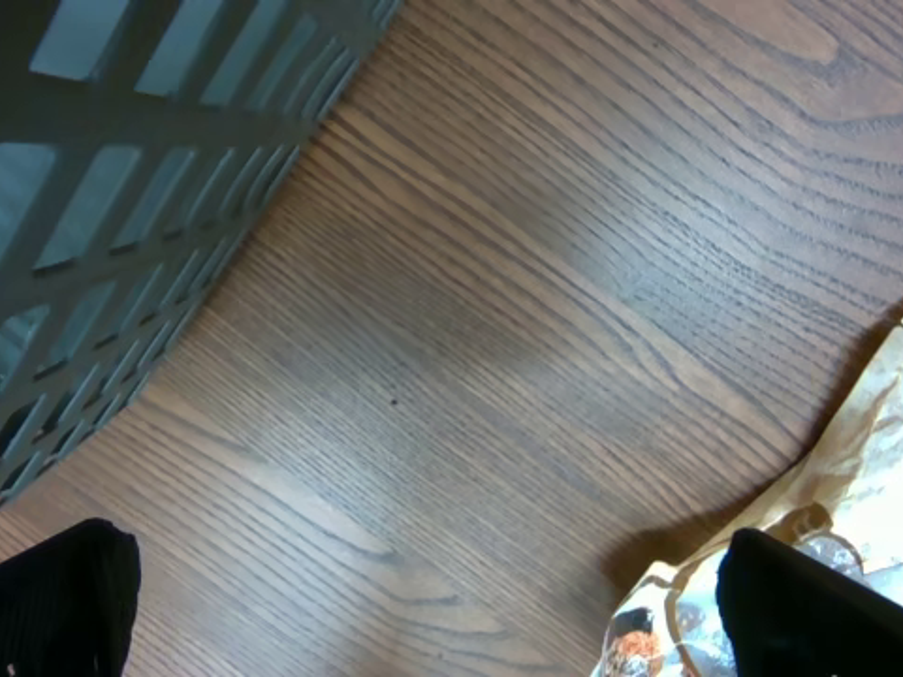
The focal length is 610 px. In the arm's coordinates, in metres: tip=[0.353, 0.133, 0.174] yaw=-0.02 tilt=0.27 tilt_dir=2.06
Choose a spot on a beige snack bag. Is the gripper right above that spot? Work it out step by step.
Beige snack bag: at (894, 506)
Going straight down, the gripper lands at: (475, 327)
Error right in the picture ≈ 0.164 m
Error up in the picture ≈ -0.059 m
Picture right, in the arm's axes = (cos(yaw), sin(yaw)) = (cos(-0.02), sin(-0.02)) = (1.000, -0.020)
Picture up, in the arm's axes = (-sin(yaw), cos(yaw)) = (0.020, 1.000)
Move = error right · picture right + error up · picture up = 0.164 · (1.000, -0.020) + (-0.059) · (0.020, 1.000) = (0.163, -0.062) m
Goal = tip + move = (0.353, 0.133) + (0.163, -0.062) = (0.516, 0.071) m
Distance to move = √(0.163² + (-0.062)²) = 0.174 m
Lined up (within 0.02 m)? 0.174 ≥ 0.02, so no
